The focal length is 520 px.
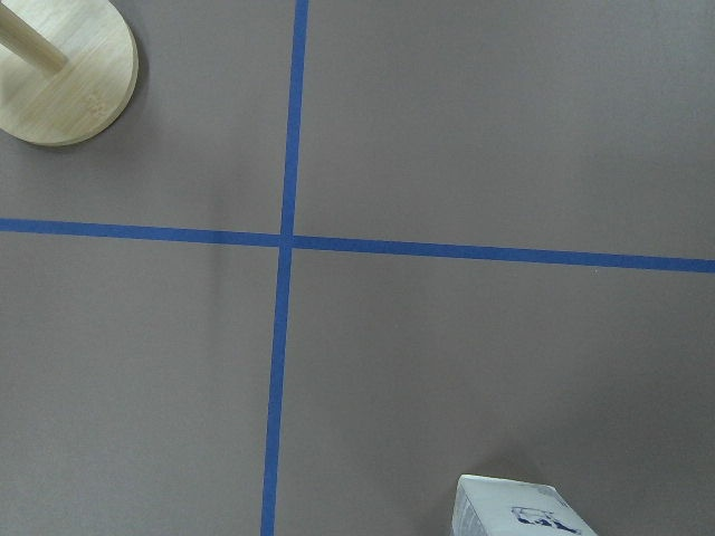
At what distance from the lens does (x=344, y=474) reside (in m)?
0.398

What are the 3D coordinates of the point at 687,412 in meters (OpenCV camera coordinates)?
(0.255, 0.110, 0.400)

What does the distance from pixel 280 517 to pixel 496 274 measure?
250 mm

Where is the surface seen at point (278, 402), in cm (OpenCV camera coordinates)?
(-6.1, 10.1, 40.0)

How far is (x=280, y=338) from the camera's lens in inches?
15.80

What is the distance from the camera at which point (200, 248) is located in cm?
40.4

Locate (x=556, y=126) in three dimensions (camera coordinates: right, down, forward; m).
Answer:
(0.156, -0.113, 0.407)

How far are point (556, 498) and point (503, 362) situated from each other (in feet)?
0.337

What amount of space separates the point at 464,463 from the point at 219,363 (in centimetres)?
20.3

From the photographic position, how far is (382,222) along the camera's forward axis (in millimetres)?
405

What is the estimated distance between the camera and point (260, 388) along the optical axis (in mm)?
400

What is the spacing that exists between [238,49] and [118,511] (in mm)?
370

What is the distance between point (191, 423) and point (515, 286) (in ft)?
0.890

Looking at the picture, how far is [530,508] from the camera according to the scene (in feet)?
1.121

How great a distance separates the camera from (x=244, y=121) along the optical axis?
0.407 meters

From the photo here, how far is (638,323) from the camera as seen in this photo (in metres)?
0.402

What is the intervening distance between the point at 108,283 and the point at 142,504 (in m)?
0.172

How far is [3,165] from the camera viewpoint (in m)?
0.406
